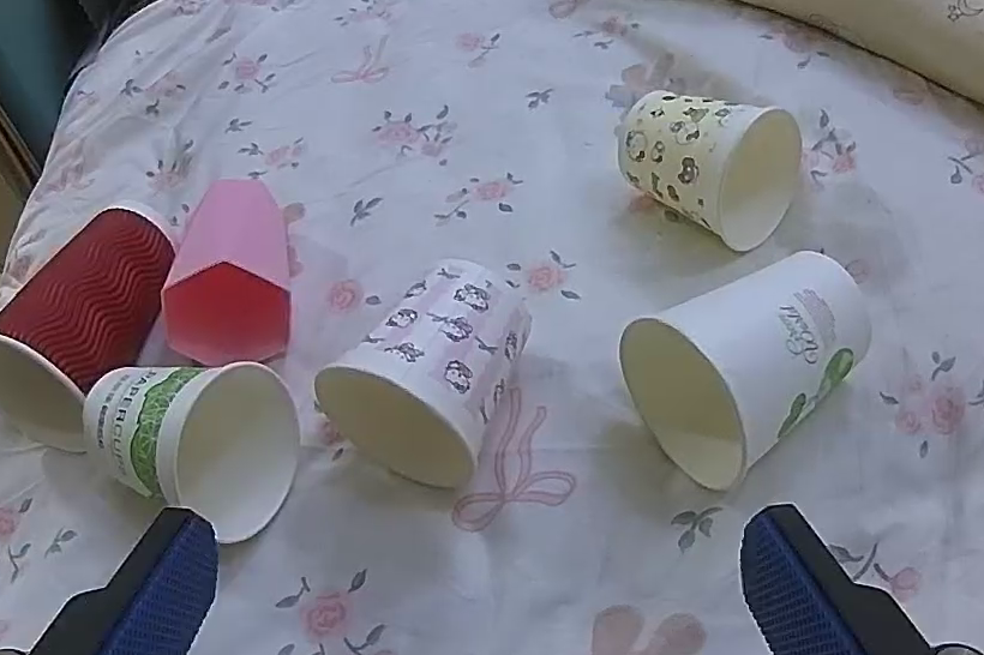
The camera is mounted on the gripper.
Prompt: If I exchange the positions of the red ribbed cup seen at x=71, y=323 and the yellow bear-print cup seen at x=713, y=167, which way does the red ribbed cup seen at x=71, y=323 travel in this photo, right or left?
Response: right

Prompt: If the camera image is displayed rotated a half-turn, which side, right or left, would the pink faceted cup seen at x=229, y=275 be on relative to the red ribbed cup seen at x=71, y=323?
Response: left

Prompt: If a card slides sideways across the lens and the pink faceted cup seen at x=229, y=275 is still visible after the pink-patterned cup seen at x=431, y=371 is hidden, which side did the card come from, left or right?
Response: right

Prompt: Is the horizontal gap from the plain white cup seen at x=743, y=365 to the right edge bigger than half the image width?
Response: no

